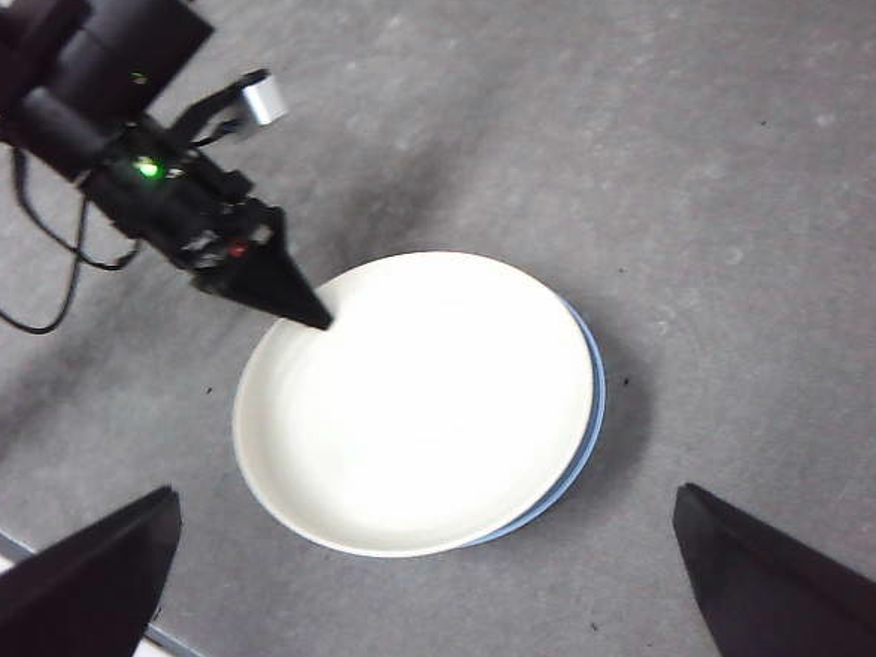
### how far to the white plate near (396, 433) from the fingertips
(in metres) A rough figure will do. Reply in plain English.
Straight-line range from the fingertips to the white plate: 0.30 metres.

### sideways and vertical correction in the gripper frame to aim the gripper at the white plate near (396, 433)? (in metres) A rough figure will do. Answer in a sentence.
The sideways and vertical offset from the gripper's axis to the white plate near (396, 433) is 0.02 metres left and 0.13 metres down.

